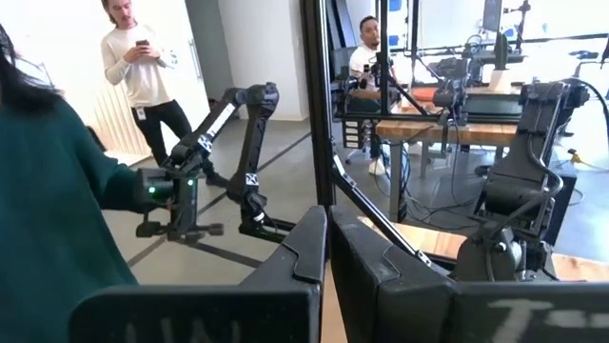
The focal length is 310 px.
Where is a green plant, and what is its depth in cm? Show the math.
Location: (501, 47)
Endpoints: (499, 70), (502, 35)
Apparent span = √((502 − 499)² + (70 − 35)²) = 35 px
Actual span ≈ 24.7 cm
Distance = focal length × actual span ÷ apparent span = 310 × 24.7 ÷ 35 = 218.8 cm
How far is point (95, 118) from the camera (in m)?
3.53
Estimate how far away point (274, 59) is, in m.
4.68
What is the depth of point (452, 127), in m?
1.60
